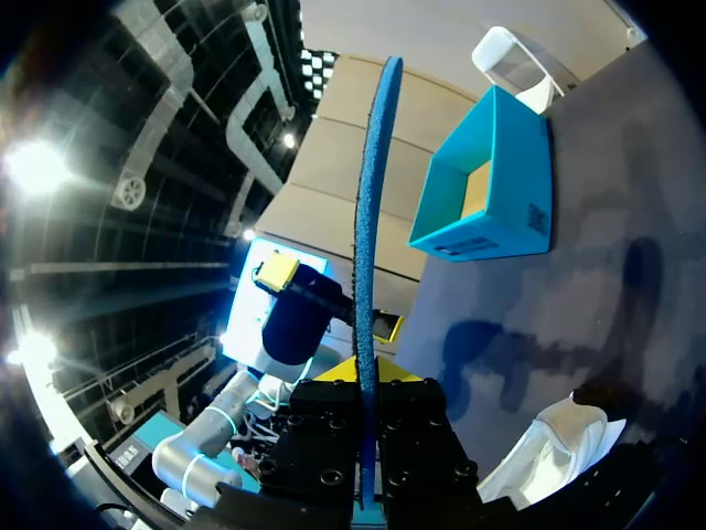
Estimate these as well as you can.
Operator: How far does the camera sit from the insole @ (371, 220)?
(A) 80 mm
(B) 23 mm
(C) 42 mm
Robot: (A)
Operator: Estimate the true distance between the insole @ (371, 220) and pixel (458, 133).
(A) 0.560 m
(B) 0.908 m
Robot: (A)
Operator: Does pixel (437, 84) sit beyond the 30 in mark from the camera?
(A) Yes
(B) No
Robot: (A)
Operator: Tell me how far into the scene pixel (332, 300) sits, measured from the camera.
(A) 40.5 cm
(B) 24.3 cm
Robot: (B)
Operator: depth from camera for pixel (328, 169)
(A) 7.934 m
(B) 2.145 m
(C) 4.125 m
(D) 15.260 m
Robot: (B)
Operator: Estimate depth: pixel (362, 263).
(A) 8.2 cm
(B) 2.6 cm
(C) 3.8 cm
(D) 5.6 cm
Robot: (A)
